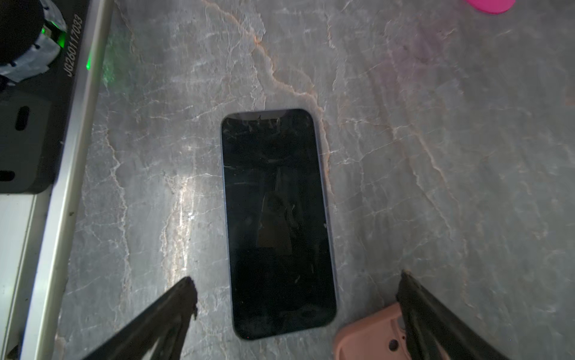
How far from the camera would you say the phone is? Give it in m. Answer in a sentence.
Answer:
As far as I can tell, the phone is 0.14 m from the camera.
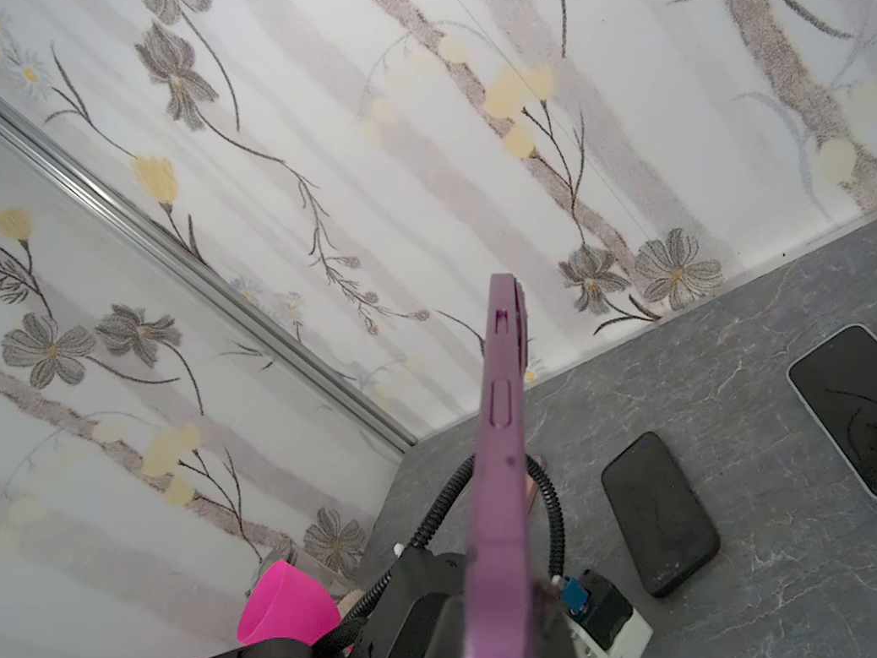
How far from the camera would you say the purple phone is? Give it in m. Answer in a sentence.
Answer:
As far as I can tell, the purple phone is 0.07 m from the camera.
